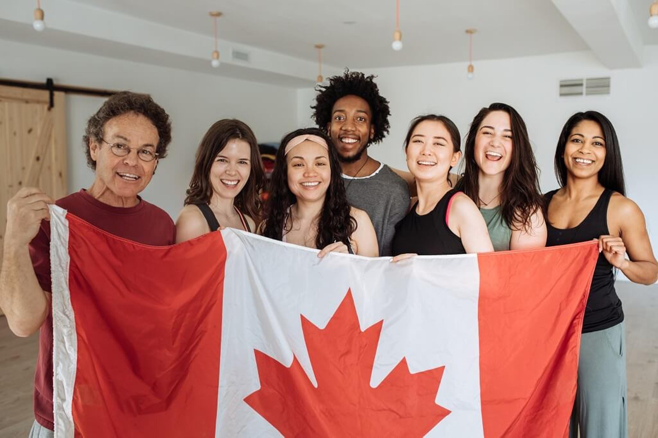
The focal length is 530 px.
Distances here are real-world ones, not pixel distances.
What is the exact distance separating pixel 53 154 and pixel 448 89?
5482mm

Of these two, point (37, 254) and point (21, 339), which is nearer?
point (37, 254)

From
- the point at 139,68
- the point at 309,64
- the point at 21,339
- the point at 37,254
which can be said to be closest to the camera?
the point at 37,254

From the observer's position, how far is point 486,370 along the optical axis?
1690 millimetres

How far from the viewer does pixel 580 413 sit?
184cm

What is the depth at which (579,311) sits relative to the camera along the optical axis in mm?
1703

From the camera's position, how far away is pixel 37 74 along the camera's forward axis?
219 inches

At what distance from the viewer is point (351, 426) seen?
1.68 m

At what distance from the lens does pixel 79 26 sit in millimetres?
5016

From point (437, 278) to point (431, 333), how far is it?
178mm

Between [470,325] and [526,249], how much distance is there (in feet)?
1.03

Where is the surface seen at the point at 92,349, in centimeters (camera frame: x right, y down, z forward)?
(-69, 38, 153)

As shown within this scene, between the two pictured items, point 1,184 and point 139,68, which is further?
point 139,68

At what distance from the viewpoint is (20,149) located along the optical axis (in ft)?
17.7

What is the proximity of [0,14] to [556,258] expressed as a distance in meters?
4.75

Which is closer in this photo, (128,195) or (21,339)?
(128,195)

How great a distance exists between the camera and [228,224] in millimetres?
2145

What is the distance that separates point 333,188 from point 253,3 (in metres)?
3.51

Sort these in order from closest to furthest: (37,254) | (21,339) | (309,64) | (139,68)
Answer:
(37,254) < (21,339) < (139,68) < (309,64)

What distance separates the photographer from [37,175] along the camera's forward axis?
557 centimetres

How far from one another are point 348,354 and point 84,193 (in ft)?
3.27

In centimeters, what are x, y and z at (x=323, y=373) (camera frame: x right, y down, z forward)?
(-2, 50, 172)

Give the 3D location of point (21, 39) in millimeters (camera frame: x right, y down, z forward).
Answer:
(-3061, -1785, 5242)
